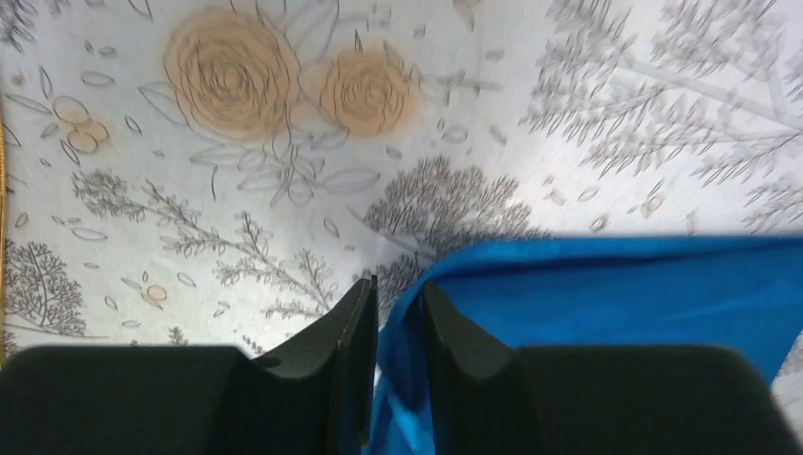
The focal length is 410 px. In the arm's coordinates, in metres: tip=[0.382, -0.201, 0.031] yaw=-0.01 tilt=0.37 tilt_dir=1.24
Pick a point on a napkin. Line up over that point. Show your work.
Napkin: pixel (615, 284)
Going straight down, the gripper lands at: (392, 257)
Gap right in the image ≈ 0.093 m
Gap up in the image ≈ -0.014 m
Image right, in the arm's axes = (cos(yaw), sin(yaw)) = (cos(-0.01), sin(-0.01)) = (1.000, -0.010)
Image up, in the arm's axes = (-sin(yaw), cos(yaw)) = (0.010, 1.000)
Move = gap right · image right + gap up · image up = 0.093 · (1.000, -0.010) + (-0.014) · (0.010, 1.000) = (0.093, -0.015) m
New position = tip + move = (0.382, -0.201) + (0.093, -0.015) = (0.475, -0.216) m
Distance to move = √(0.093² + (-0.015)²) = 0.094 m
Lined up to begin with (within 0.02 m)? 0.094 ≥ 0.02, so no
